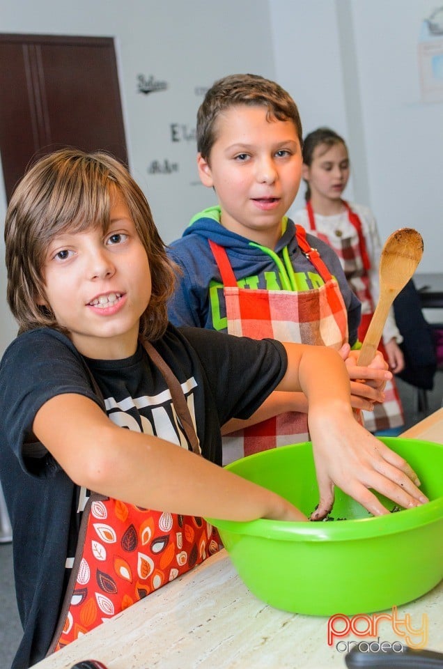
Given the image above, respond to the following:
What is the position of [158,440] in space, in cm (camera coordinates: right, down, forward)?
(-6, 10, 69)

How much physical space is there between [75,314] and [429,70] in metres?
3.72

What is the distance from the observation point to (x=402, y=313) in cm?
278

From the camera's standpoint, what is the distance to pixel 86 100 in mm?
3705

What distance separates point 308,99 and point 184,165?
0.83m

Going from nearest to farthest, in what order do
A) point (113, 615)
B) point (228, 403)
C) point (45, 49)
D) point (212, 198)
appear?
1. point (113, 615)
2. point (228, 403)
3. point (45, 49)
4. point (212, 198)

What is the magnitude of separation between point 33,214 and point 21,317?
0.43 feet

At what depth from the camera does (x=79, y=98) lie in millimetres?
3682

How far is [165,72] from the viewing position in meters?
3.97

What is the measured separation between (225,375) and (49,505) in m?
0.30

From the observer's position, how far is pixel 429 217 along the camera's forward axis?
416 centimetres

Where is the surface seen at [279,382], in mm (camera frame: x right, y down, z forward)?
(80, 65, 1041)

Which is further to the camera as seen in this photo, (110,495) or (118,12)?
(118,12)

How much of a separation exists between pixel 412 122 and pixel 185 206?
1319 mm

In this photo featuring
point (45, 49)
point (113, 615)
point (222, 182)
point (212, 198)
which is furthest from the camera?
point (212, 198)

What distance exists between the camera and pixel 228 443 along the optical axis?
3.97 feet

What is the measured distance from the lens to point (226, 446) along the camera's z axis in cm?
121

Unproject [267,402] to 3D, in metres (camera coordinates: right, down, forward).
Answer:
(0.07, 0.10, 1.17)

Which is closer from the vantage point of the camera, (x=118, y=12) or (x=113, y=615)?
(x=113, y=615)

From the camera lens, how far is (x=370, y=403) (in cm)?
117

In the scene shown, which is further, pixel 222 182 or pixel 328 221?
pixel 328 221

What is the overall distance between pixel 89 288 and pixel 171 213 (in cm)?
327

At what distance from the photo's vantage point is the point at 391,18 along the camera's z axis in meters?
4.10
